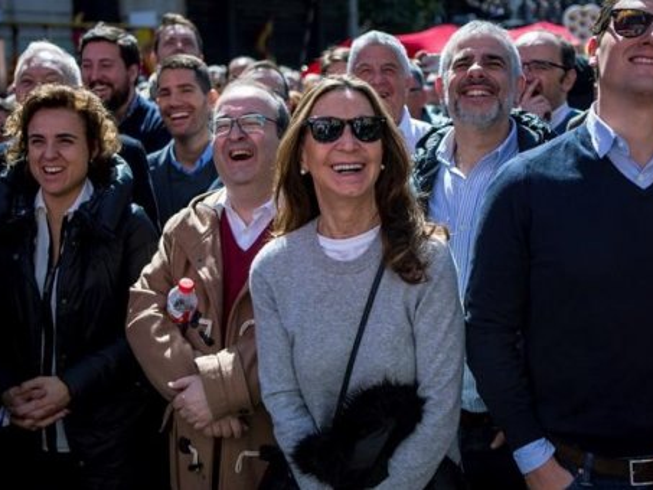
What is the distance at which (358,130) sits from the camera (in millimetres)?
3088

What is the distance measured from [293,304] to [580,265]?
95 centimetres

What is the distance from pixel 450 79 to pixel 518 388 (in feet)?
6.14

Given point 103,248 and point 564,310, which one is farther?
point 103,248

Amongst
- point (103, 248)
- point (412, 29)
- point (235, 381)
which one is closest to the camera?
point (235, 381)

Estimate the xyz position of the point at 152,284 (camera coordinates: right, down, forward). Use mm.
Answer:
(-700, 159, 3629)

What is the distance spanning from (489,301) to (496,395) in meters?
0.29

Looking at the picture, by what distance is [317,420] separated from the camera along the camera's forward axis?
3011 mm

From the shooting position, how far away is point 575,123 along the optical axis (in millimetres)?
3889

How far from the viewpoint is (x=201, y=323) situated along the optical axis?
350 cm

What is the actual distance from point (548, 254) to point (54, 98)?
245 cm

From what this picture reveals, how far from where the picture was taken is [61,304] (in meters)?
3.86

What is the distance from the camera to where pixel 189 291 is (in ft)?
11.3

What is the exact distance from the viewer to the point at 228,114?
387 centimetres

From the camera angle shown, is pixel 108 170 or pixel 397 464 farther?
pixel 108 170

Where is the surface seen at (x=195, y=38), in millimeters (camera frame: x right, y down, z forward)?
(-1147, -1811, 7893)

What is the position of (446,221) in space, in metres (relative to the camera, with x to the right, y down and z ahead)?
(0.52, -0.10, 3.86)

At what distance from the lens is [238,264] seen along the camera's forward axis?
3.58 m

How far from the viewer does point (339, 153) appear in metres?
3.06

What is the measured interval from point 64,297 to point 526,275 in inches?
80.7

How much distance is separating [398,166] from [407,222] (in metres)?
0.23

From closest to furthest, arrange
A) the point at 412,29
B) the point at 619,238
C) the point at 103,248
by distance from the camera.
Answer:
the point at 619,238, the point at 103,248, the point at 412,29

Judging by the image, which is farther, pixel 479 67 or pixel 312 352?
pixel 479 67
